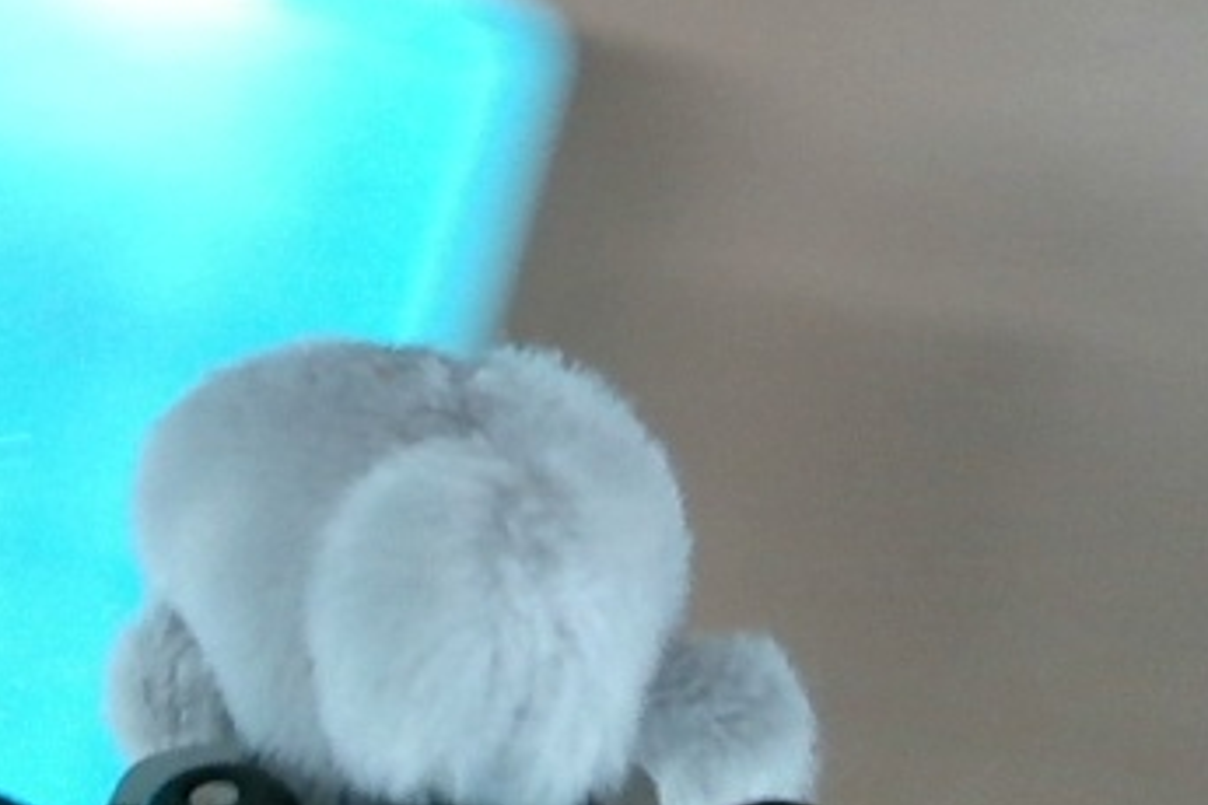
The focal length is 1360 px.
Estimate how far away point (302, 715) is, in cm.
12.2
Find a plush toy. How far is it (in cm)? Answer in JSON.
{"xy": [414, 551], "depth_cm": 11.9}
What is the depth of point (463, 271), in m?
0.37
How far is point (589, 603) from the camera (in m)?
0.12
